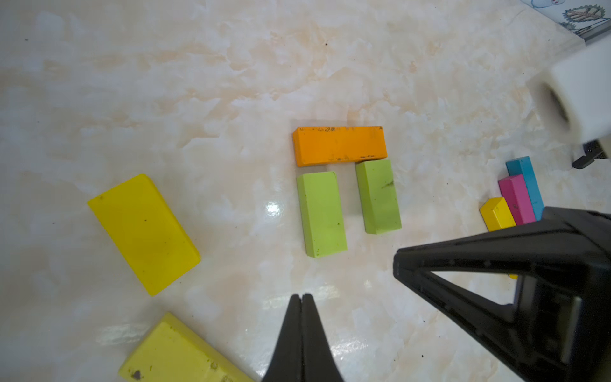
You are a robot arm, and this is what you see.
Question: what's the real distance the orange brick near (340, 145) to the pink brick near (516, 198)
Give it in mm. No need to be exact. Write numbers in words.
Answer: Two hundred fifty-seven millimetres

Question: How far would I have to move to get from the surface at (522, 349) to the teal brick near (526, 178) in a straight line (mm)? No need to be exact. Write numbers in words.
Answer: Two hundred eighty-six millimetres

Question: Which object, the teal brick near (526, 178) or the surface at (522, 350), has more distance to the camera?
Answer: The teal brick near (526, 178)

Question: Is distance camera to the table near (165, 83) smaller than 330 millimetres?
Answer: Yep

